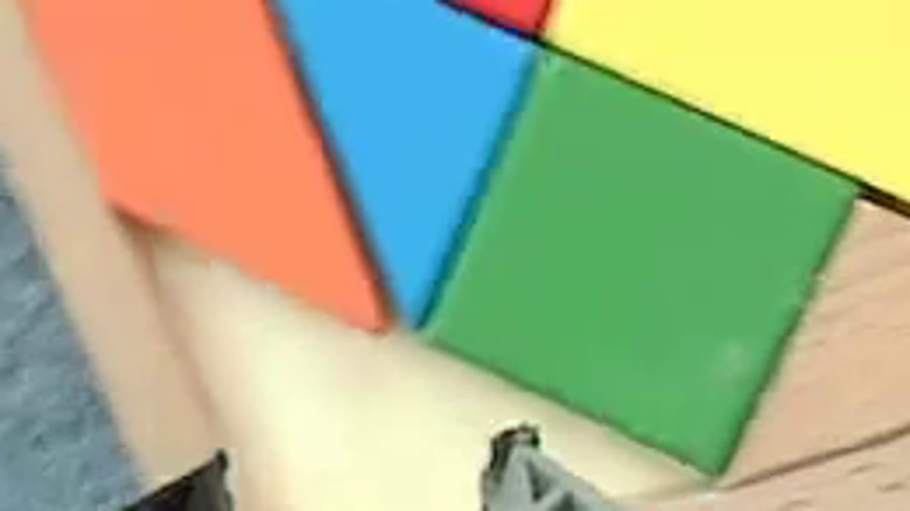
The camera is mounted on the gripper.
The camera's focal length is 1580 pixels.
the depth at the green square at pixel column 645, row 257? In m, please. 0.167 m
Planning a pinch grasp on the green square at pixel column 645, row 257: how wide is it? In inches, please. 1.4 in
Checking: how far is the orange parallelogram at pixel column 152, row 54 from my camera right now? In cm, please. 17.3 cm
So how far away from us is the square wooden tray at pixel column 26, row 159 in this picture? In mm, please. 178 mm
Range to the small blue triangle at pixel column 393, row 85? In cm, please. 16.9 cm
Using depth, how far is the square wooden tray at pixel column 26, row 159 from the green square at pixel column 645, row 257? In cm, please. 6.9 cm
